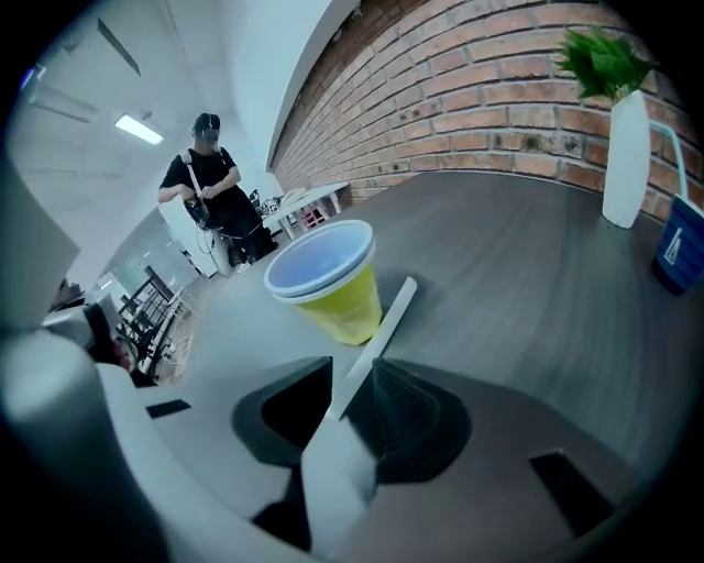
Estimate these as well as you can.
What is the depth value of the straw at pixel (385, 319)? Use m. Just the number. 0.139
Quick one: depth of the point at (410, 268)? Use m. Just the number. 0.185
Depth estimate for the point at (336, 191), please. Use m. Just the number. 1.255
